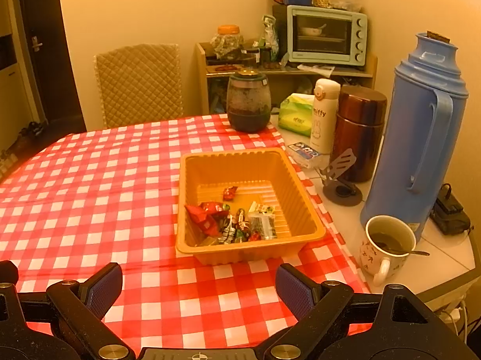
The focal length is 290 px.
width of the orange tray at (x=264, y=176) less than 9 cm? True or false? false
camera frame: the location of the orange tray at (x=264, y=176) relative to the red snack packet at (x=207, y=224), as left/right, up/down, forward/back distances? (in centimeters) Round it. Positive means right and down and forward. (+13, -9, +15)
